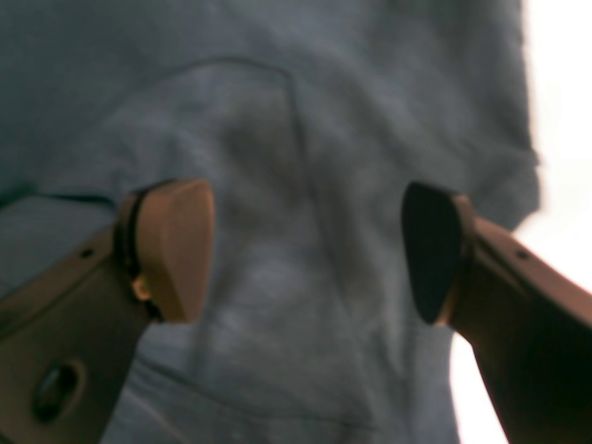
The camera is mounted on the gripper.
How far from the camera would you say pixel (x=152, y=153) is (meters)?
0.190 meters
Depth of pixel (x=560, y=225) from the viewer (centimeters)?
18.3 centimeters
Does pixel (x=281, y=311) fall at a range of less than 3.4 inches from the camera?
no
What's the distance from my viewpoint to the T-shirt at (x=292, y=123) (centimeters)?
18.6 centimeters
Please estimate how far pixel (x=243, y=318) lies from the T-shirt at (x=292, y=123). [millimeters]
112 millimeters
